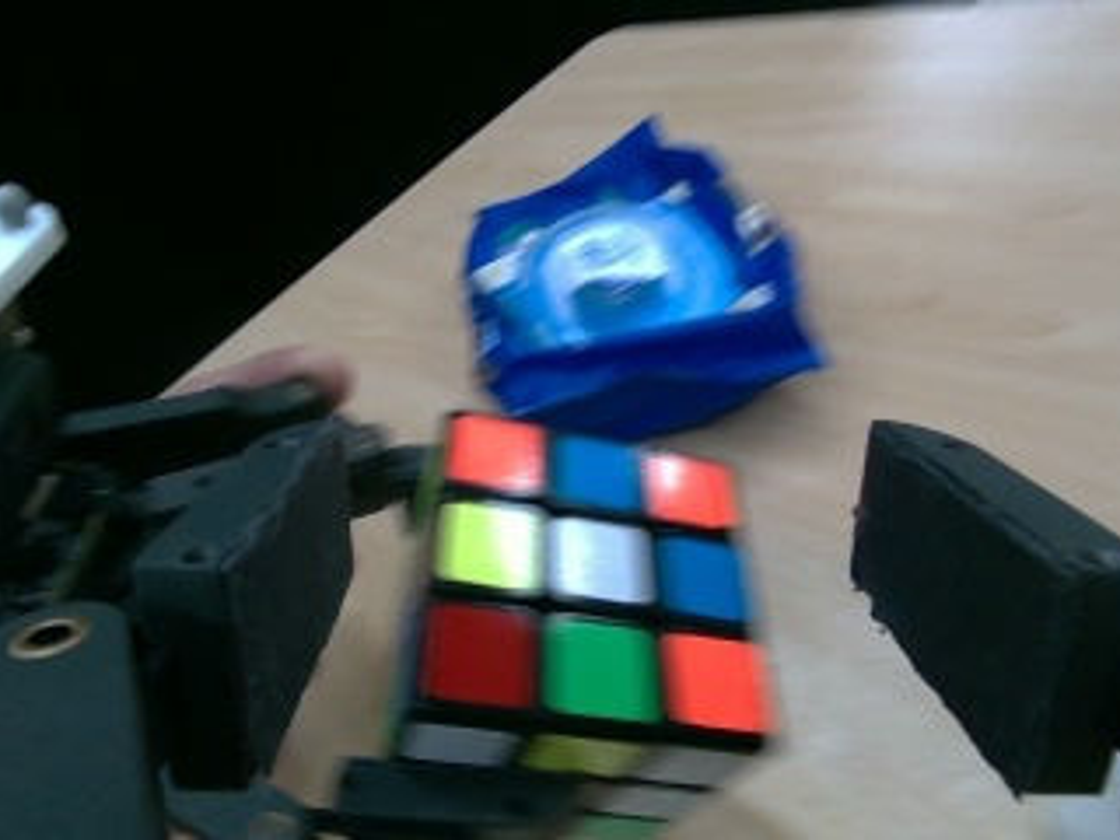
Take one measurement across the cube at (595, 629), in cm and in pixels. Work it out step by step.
Real size ≈ 5.8 cm
Edge pixels: (579, 775), (617, 441)
Size in pixels = √((617 - 579)² + (775 - 441)²) = 336 px
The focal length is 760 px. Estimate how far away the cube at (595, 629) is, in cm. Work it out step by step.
Depth = focal length × real size / size in pixels = 760 × 5.8 / 336 = 13.1 cm
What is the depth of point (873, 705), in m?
0.20
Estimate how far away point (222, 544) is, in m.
0.07
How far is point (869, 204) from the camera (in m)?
0.35
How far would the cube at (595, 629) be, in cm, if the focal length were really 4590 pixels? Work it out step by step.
Depth = focal length × real size / size in pixels = 4590 × 5.8 / 336 = 79.2 cm
